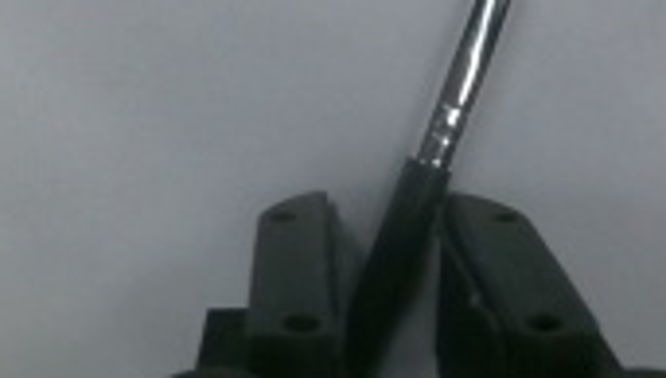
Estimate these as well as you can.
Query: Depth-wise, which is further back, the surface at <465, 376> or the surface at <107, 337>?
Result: the surface at <107, 337>
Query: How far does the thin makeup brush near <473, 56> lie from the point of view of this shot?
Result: about 0.104 meters
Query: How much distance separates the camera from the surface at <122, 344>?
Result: about 0.109 meters
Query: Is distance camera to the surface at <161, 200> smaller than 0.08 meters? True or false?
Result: false
